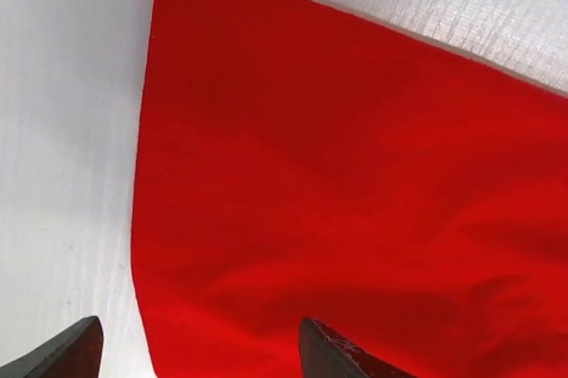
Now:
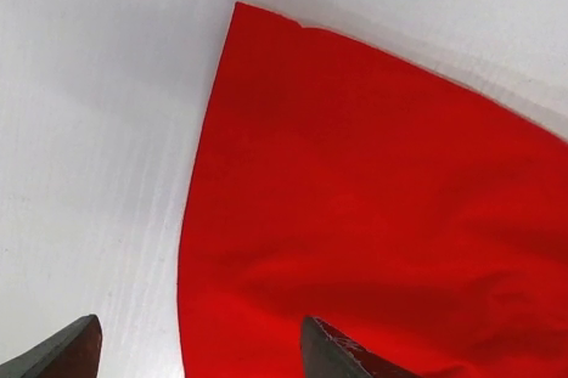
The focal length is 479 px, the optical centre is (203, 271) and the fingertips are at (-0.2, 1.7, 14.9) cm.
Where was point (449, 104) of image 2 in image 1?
[447, 81]
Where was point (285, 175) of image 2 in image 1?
[247, 174]
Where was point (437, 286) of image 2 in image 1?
[433, 294]
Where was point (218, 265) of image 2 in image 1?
[181, 274]
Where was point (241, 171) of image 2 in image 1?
[195, 171]
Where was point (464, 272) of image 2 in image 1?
[463, 279]
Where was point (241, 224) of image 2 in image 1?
[203, 229]
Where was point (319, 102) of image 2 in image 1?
[281, 87]
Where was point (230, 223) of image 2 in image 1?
[190, 228]
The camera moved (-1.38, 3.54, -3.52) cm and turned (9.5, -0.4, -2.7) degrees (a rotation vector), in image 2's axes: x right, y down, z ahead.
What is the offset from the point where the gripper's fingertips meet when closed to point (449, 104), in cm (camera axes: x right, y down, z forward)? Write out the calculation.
Match in image 1: (447, 81)
Lens distortion: small
Without the rotation = (447, 81) rotated by (-9.5, 0.4, 2.7) degrees = (446, 178)
Disparity in y = 178 - 104 = 74 px
Pixels from centre = 178 - 271 = -93 px
Depth = (focal length * move down - pixels from centre * move ahead) / disparity = (479 * 3.54 - (-93) * (-3.52)) / 74 = (1695.66 - 327.36) / 74 = 1368.3 / 74 = 18.5 cm
Right of the camera = (x - centre x) * depth / focal length = (449 - 203) * 18.5 / 479 = 9.5 cm
Down from the camera = (y - centre y) * depth / focal length = (104 - 271) * 18.5 / 479 = -6.4 cm
Offset = (right, down, depth) - fingertips = (9.5, -6.4, 18.5) - (-0.2, 1.7, 14.9) = (9.7, -8.1, 3.6) cm
Would the fingertips close on that exact spot? no
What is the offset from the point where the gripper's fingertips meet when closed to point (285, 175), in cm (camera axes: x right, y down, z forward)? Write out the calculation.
Match in image 1: (247, 174)
Lens distortion: small
Without the rotation = (247, 174) rotated by (-9.5, 0.4, 2.7) degrees = (252, 257)
Disparity in y = 257 - 175 = 82 px
Pixels from centre = 257 - 271 = -14 px
Depth = (focal length * move down - pixels from centre * move ahead) / disparity = (479 * 3.54 - (-14) * (-3.52)) / 82 = (1695.66 - 49.28) / 82 = 1646.38 / 82 = 20.1 cm
Right of the camera = (x - centre x) * depth / focal length = (285 - 203) * 20.1 / 479 = 3.4 cm
Down from the camera = (y - centre y) * depth / focal length = (175 - 271) * 20.1 / 479 = -4.0 cm
Offset = (right, down, depth) - fingertips = (3.4, -4.0, 20.1) - (-0.2, 1.7, 14.9) = (3.6, -5.7, 5.2) cm
Would the fingertips close on that exact spot? no
